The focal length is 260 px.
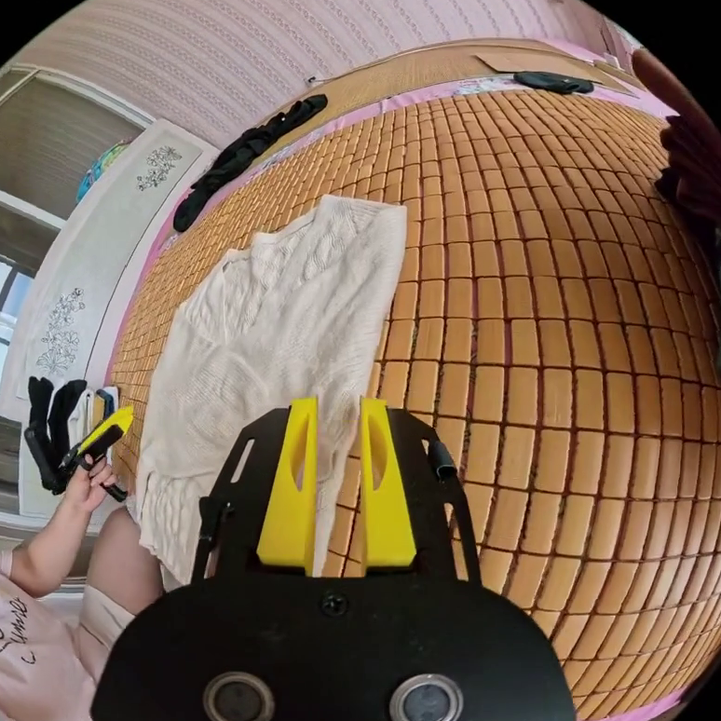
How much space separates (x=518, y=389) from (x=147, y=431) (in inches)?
21.48

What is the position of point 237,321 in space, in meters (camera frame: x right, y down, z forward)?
(-0.170, -0.058, 0.338)

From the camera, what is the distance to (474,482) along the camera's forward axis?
146 millimetres

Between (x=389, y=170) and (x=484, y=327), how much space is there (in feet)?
0.864

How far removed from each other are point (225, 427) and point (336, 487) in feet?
0.528

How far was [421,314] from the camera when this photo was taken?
0.209 metres

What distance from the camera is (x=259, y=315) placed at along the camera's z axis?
31.2 cm

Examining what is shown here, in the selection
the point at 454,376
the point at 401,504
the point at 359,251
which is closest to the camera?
the point at 401,504

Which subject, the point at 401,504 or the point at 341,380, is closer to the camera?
the point at 401,504

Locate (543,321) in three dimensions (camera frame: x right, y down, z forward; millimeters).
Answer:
(130, -31, 162)

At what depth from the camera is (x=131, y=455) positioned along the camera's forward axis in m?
0.403

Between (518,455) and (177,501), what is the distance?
383mm

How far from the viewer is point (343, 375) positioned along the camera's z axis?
0.200 meters

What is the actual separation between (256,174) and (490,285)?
2.336 ft

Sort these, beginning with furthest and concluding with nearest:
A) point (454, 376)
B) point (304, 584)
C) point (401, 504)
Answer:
1. point (454, 376)
2. point (401, 504)
3. point (304, 584)

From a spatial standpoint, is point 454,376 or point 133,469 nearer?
point 454,376

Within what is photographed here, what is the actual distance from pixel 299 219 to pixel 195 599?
0.410 meters

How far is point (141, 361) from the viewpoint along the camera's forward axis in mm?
542

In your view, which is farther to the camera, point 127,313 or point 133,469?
point 127,313

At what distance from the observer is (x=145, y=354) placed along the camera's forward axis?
530 millimetres

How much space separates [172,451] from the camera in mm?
299

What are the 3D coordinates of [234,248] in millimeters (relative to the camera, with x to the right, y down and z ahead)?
(-234, -223, 446)

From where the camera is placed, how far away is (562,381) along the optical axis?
0.143 m
